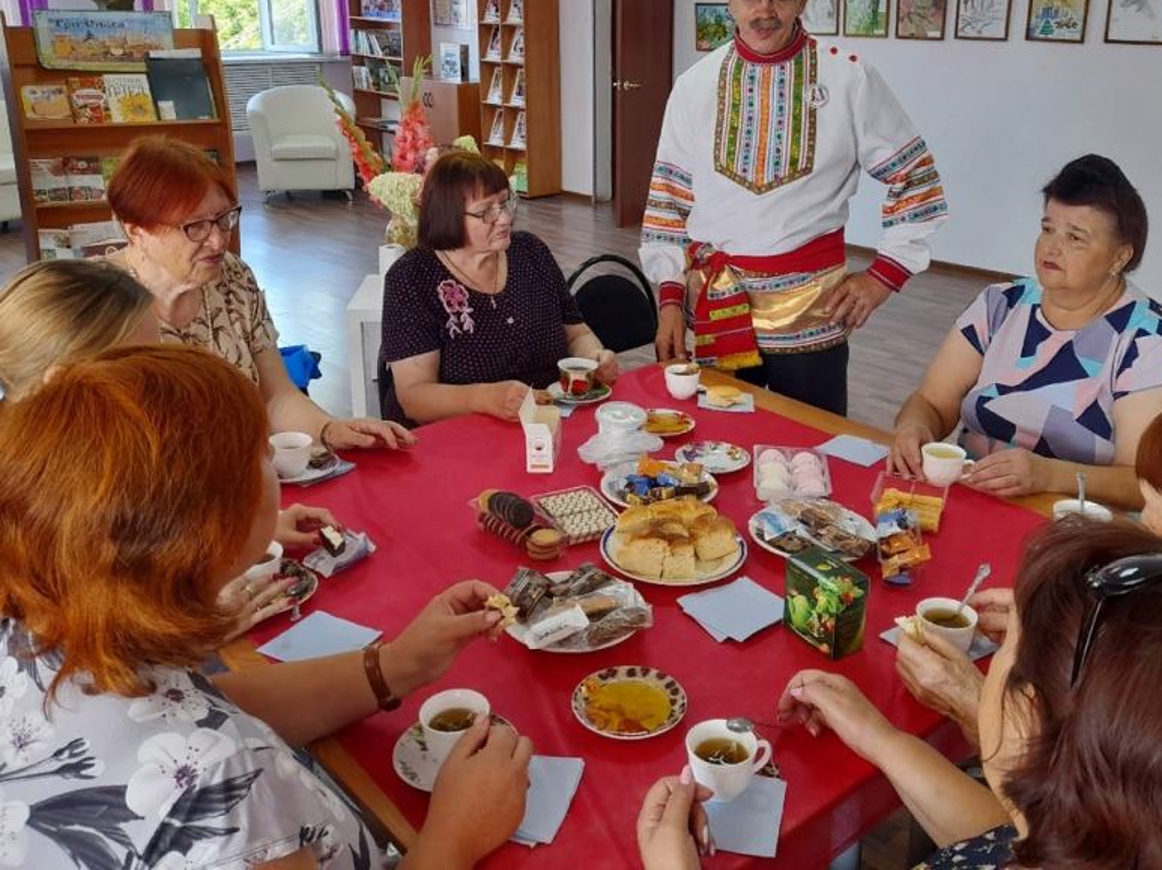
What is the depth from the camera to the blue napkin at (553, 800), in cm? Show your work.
Opposite edges: (557, 756), (537, 845)
Physical size across the view ≈ 10.4 cm
Apparent size = √((557 - 537)² + (845 - 756)²) = 91 px
Focal length ≈ 1020 px
Depth = focal length · physical size / apparent size = 1020 · 10.4 / 91 = 116.6 cm
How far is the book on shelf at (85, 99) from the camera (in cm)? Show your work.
Opposite edges: (82, 74), (93, 124)
Physical size across the view ≈ 25.9 cm
Apparent size = √((93 - 82)² + (124 - 74)²) = 51 px
Depth = focal length · physical size / apparent size = 1020 · 25.9 / 51 = 518.0 cm
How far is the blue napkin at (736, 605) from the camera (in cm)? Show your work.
Opposite edges: (699, 625), (782, 598)
Physical size across the view ≈ 13.0 cm
Apparent size = √((782 - 699)² + (625 - 598)²) = 87 px
Depth = focal length · physical size / apparent size = 1020 · 13.0 / 87 = 152.4 cm
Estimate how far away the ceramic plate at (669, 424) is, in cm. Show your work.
Opposite edges: (644, 421), (694, 427)
Physical size across the view ≈ 10.7 cm
Apparent size = √((694 - 644)² + (427 - 421)²) = 50 px
Depth = focal length · physical size / apparent size = 1020 · 10.7 / 50 = 218.3 cm
